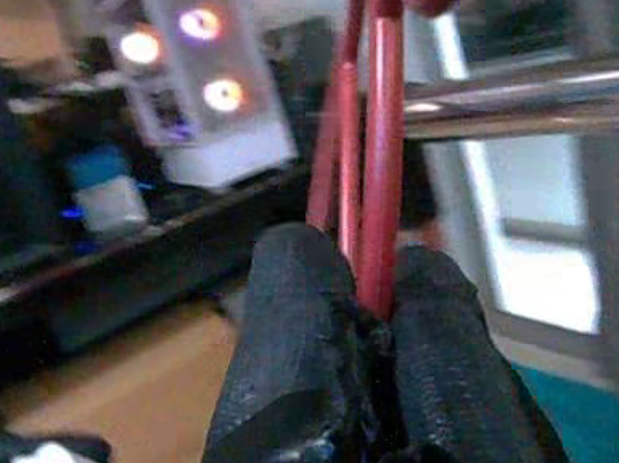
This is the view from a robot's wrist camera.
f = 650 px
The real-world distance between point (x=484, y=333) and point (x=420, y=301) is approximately 8 mm.
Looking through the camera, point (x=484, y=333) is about 73 mm away.
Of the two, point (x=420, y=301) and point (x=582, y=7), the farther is point (x=582, y=7).
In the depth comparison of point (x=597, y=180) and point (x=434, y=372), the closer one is point (x=434, y=372).
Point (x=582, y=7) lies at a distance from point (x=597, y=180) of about 288 mm.
